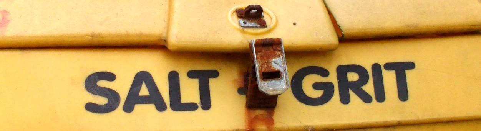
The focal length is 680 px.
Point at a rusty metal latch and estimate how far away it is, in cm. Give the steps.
Location: (266, 73)
Opposite edges: (262, 107), (270, 38)
Apparent span = sqrt((270 - 262)^2 + (107 - 38)^2) = 69 px
Real span: about 9.8 cm
Depth = focal length * real span / apparent span = 680 * 9.8 / 69 = 96.6 cm
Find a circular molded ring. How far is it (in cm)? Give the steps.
Location: (251, 30)
Opposite edges: (227, 17), (276, 23)
Apparent span = sqrt((276 - 227)^2 + (23 - 17)^2) = 49 px
Real span: about 7.3 cm
Depth = focal length * real span / apparent span = 680 * 7.3 / 49 = 101.3 cm
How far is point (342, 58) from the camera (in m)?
1.057
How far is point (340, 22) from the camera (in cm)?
104.2
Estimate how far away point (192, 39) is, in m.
0.979
